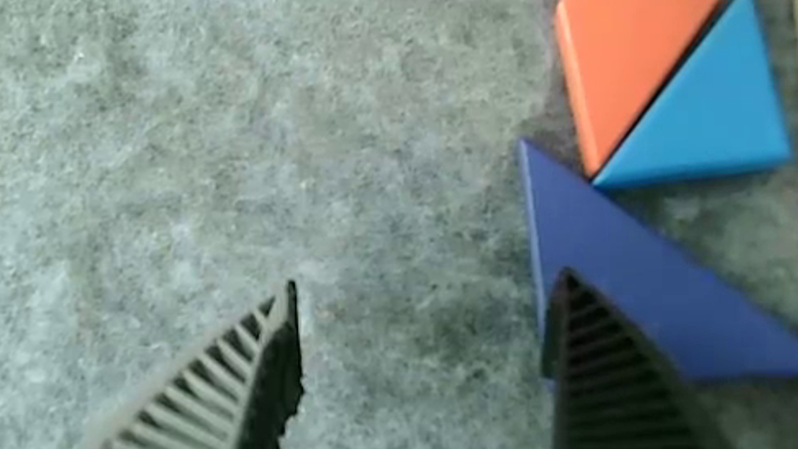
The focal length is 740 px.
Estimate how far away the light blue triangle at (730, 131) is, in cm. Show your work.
Real size ≈ 2.4 cm
Edge pixels: (667, 83), (775, 166)
Size in the image = √((775 − 667)² + (166 − 83)²) = 136 px
Distance = focal length × real size / size in the image = 740 × 2.4 / 136 = 13.1 cm
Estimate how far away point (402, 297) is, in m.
0.15
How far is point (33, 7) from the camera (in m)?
0.19
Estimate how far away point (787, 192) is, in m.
0.14
